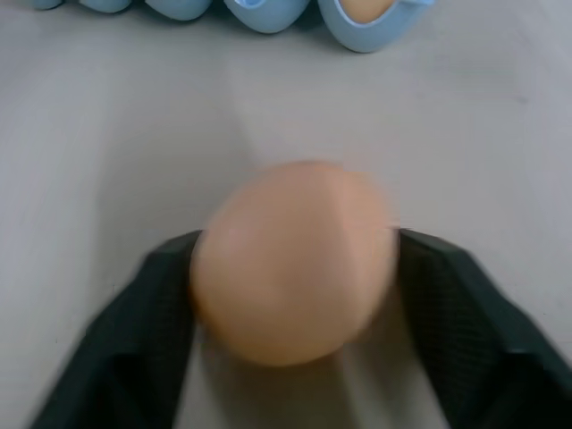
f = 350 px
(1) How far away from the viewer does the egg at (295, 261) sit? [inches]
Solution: approximately 2.9 in
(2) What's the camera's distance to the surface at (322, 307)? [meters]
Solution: approximately 0.073 m
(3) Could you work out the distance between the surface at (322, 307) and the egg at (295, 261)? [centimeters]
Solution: approximately 1.1 cm
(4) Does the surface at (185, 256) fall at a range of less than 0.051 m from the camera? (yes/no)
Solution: no
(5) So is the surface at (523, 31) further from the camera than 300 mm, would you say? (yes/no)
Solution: no
